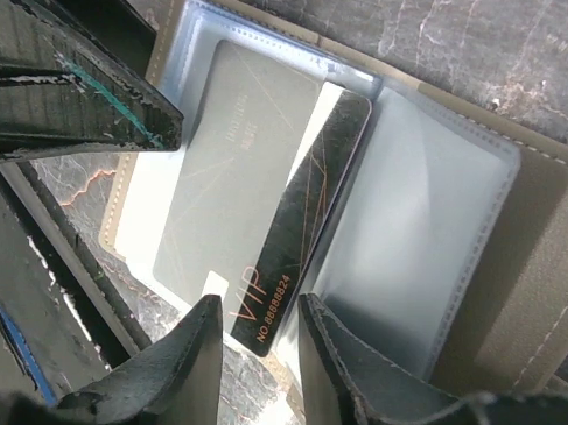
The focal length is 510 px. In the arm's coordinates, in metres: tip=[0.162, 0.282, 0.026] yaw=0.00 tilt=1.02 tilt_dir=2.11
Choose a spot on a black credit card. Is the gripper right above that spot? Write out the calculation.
Black credit card: at (297, 257)
Spot straight below the gripper: (264, 303)
Error right in the picture: about 0.013 m
Error up in the picture: about 0.014 m
Picture right, in the arm's axes = (cos(yaw), sin(yaw)) = (cos(0.00), sin(0.00)) = (1.000, 0.000)
Picture up, in the arm's axes = (-sin(yaw), cos(yaw)) = (0.000, 1.000)
Move = error right * picture right + error up * picture up = 0.013 * (1.000, 0.000) + 0.014 * (0.000, 1.000) = (0.013, 0.014) m
New position = tip + move = (0.162, 0.282) + (0.013, 0.014) = (0.175, 0.296) m
Distance to move = sqrt(0.013^2 + 0.014^2) = 0.019 m
Lined up (within 0.02 m)? 0.019 < 0.02, so yes
